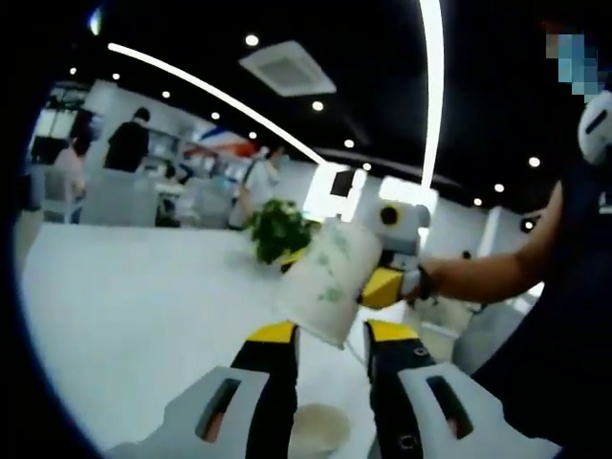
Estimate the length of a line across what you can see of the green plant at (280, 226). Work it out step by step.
Real size ≈ 24.2 cm
Edge pixels: (252, 240), (302, 216)
Size in the image = √((302 − 252)² + (240 − 216)²) = 55 px
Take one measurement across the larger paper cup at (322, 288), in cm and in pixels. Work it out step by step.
Real size ≈ 8.1 cm
Edge pixels: (305, 330), (349, 223)
Size in the image = √((349 − 305)² + (330 − 223)²) = 116 px
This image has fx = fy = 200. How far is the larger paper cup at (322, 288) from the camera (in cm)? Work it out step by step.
Distance = focal length × real size ÷ size in the image = 200 × 8.1 ÷ 116 = 14.0 cm
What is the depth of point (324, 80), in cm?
179.6
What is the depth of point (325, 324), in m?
0.126
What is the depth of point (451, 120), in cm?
221.5
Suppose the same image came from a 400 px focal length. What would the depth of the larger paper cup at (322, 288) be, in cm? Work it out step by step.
Distance = focal length × real size ÷ size in the image = 400 × 8.1 ÷ 116 = 27.9 cm
